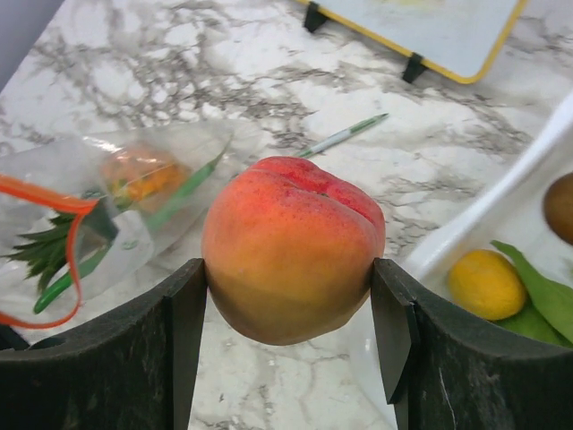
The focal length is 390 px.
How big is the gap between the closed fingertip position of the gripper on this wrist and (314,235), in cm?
2.8

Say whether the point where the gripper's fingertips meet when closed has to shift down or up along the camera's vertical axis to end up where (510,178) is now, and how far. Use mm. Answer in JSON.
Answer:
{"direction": "up", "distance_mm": 42}

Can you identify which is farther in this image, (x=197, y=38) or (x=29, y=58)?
(x=29, y=58)

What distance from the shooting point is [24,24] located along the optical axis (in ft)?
2.198

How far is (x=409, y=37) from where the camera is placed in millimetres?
406

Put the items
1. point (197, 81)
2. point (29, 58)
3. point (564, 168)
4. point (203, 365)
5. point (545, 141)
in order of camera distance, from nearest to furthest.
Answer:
1. point (545, 141)
2. point (564, 168)
3. point (203, 365)
4. point (197, 81)
5. point (29, 58)

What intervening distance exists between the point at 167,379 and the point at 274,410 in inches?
12.70

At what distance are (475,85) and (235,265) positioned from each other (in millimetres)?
390

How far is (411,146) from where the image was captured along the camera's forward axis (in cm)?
41.2

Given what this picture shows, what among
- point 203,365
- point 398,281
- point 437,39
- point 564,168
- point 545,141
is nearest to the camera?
point 398,281

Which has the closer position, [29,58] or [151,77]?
[151,77]

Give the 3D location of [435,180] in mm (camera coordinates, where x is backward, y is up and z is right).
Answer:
(-394, 36, 155)

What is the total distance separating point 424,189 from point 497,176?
0.072m

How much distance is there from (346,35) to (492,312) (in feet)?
1.182

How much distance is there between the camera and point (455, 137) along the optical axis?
0.400m

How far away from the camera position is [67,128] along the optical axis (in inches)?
22.87

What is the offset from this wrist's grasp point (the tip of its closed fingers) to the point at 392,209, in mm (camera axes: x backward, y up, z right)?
(-252, 25, 109)

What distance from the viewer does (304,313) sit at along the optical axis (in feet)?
0.423

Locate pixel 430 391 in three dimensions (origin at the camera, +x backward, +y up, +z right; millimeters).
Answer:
(-81, -38, 31)

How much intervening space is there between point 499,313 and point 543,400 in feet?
0.955

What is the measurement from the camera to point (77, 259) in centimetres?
28.3

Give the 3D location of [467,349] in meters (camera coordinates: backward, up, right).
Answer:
(-0.062, -0.022, 0.030)

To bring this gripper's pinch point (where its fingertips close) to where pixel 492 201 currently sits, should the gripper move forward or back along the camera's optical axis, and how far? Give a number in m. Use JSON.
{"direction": "forward", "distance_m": 0.087}

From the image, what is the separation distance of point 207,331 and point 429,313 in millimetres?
377

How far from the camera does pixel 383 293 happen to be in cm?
12.1

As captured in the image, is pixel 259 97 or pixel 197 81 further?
pixel 197 81

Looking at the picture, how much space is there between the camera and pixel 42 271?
347 mm
